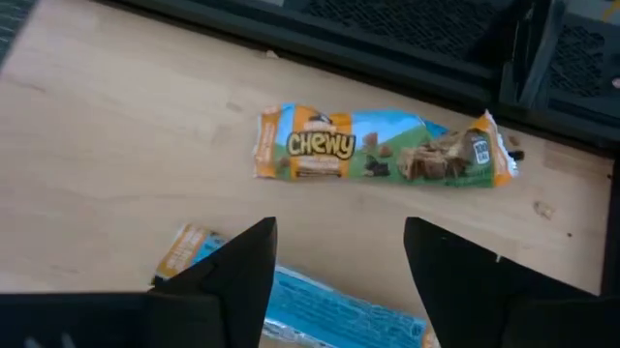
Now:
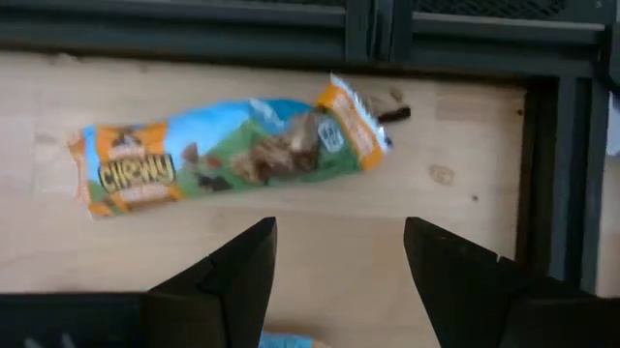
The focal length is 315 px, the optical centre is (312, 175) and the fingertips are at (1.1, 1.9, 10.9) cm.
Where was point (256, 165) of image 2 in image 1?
[413, 162]
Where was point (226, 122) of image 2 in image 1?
[404, 123]
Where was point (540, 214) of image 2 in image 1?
out of view
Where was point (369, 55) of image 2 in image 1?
[518, 102]
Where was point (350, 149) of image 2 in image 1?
[491, 165]
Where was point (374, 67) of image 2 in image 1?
[505, 115]
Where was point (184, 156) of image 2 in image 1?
[365, 140]
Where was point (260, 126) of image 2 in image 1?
[429, 132]
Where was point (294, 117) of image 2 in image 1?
[448, 134]
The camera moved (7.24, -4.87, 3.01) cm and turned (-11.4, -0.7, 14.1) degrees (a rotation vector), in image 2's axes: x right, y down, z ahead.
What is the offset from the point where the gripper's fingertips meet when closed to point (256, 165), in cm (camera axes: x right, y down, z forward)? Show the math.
Match in image 1: (413, 162)
Lens distortion: small
With the camera's turn undone = (413, 162) rotated by (11.4, 0.7, -14.1) degrees = (407, 72)
Parallax in x = 407 − 256 = 151 px
Pixels from centre = 407 − 312 = 95 px
Depth = (focal length × move right − pixels from centre × move ahead) ÷ parallax = (315 × 7.24 − 95 × 3.01) ÷ 151 = (2280.6 − 285.95) ÷ 151 = 1994.65 ÷ 151 = 13.2 cm
Right of the camera = (x − centre x) × depth ÷ focal length = (256 − 312) × 13.2 ÷ 315 = -2.3 cm
Down from the camera = (y − centre y) × depth ÷ focal length = (165 − 175) × 13.2 ÷ 315 = -0.4 cm
From the fingertips = (right, down, depth) − fingertips = (-2.3, -0.4, 13.2) − (1.1, 1.9, 10.9) = (-3.4, -2.3, 2.3) cm
Is that point where the fingertips would close? no
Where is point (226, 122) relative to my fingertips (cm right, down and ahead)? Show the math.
Match in image 1: (404, 123)
Lens distortion: small
With the camera's turn undone = (404, 123) rotated by (11.4, 0.7, -14.1) degrees = (390, 32)
Parallax in x = 390 − 226 = 164 px
Pixels from centre = 390 − 312 = 78 px
Depth = (focal length × move right − pixels from centre × move ahead) ÷ parallax = (315 × 7.24 − 78 × 3.01) ÷ 164 = (2280.6 − 234.78) ÷ 164 = 2045.82 ÷ 164 = 12.5 cm
Right of the camera = (x − centre x) × depth ÷ focal length = (226 − 312) × 12.5 ÷ 315 = -3.4 cm
Down from the camera = (y − centre y) × depth ÷ focal length = (122 − 175) × 12.5 ÷ 315 = -2.1 cm
From the fingertips = (right, down, depth) − fingertips = (-3.4, -2.1, 12.5) − (1.1, 1.9, 10.9) = (-4.5, -4.0, 1.6) cm
Is that point where the fingertips would close? no
